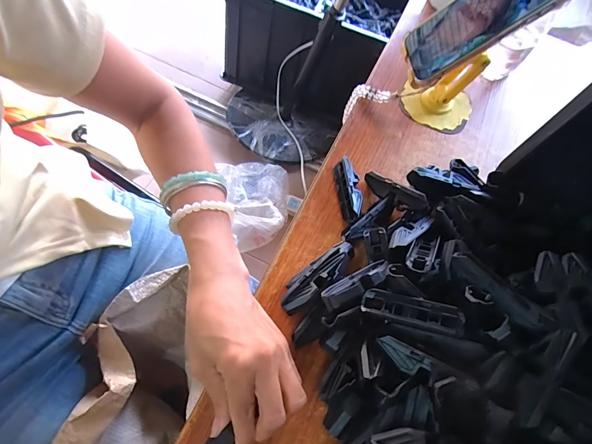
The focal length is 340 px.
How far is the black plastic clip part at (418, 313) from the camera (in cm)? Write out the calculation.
Edges: (362, 299), (464, 324)
True span ≈ 8.0 cm
Span in the image = sqrt((464 - 362)^2 + (324 - 299)^2) = 105 px
Distance = focal length * true span / span in the image = 340 * 8.0 / 105 = 25.9 cm
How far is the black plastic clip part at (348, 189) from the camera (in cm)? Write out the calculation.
Edges: (341, 158), (355, 221)
True span ≈ 6.8 cm
Span in the image = sqrt((355 - 341)^2 + (221 - 158)^2) = 65 px
Distance = focal length * true span / span in the image = 340 * 6.8 / 65 = 35.6 cm
